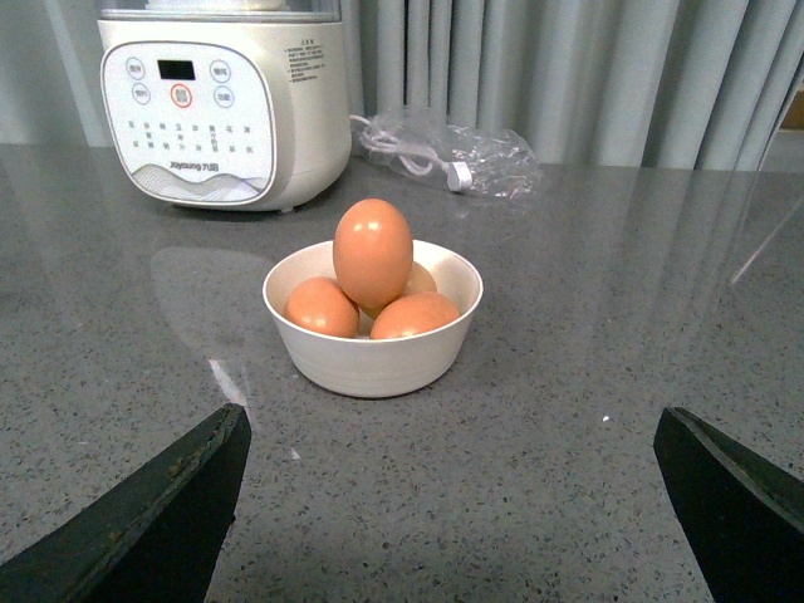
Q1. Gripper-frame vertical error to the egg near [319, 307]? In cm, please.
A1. down: 6

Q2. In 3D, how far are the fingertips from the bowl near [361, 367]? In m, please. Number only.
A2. 0.14

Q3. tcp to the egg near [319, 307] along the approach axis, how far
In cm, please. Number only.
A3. 15

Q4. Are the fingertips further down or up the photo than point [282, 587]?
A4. up

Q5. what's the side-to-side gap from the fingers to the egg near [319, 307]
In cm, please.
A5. left: 5

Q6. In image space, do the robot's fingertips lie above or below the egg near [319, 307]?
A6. below

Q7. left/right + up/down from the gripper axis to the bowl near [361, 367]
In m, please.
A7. left: 0.03, down: 0.07

